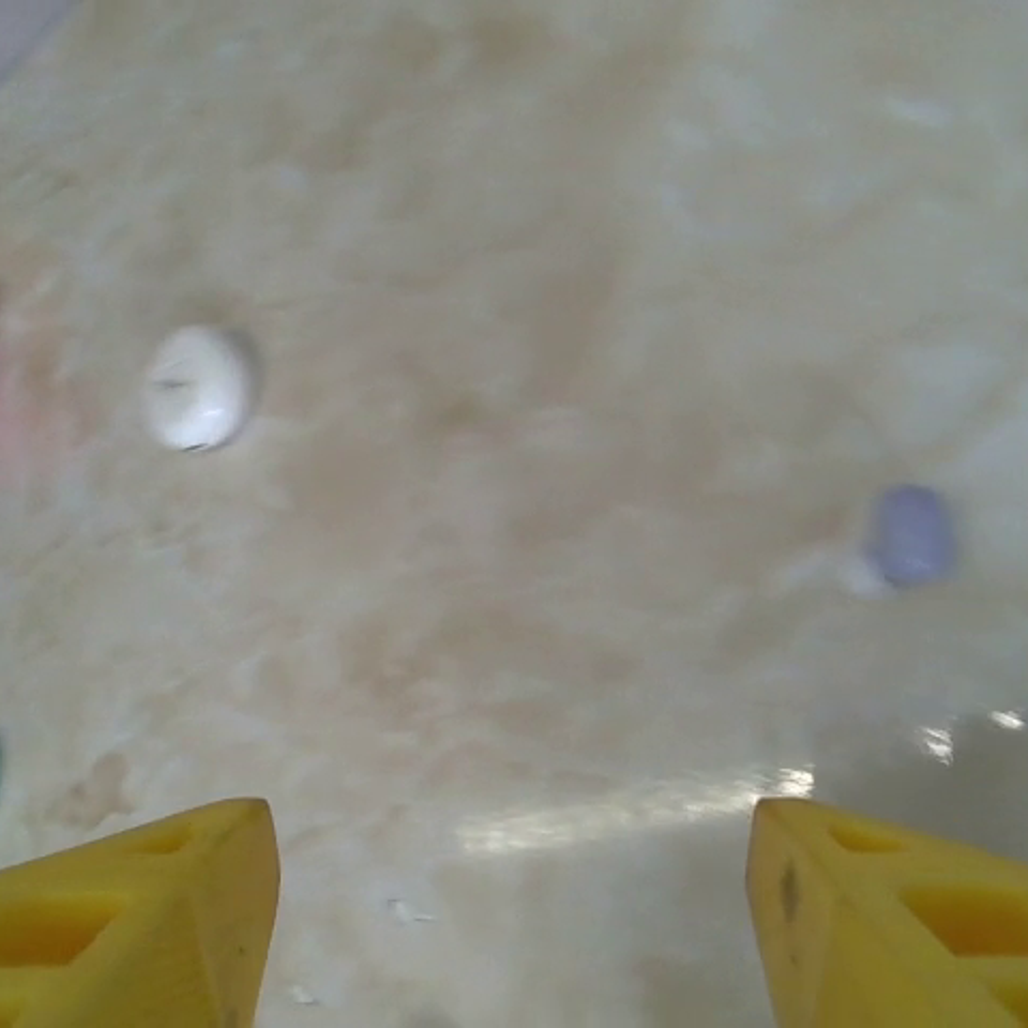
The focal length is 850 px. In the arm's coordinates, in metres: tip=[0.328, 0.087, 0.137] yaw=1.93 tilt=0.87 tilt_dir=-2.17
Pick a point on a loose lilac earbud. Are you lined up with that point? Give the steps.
Loose lilac earbud: at (909, 532)
Going straight down, the gripper lands at: (813, 773)
Offset right in the image ≈ 0.028 m
Offset up in the image ≈ 0.051 m
Image right, in the arm's axes = (cos(yaw), sin(yaw)) = (cos(1.93), sin(1.93)) = (-0.352, 0.936)
Image up, in the arm's axes = (-sin(yaw), cos(yaw)) = (-0.936, -0.352)
Move = offset right × image right + offset up × image up = 0.028 × (-0.352, 0.936) + 0.051 × (-0.936, -0.352) = (-0.058, 0.008) m
New position = tip + move = (0.328, 0.087) + (-0.058, 0.008) = (0.270, 0.095) m
Distance to move = √((-0.058)² + 0.008²) = 0.059 m
Lined up (within 0.02 m)? 0.059 ≥ 0.02, so no
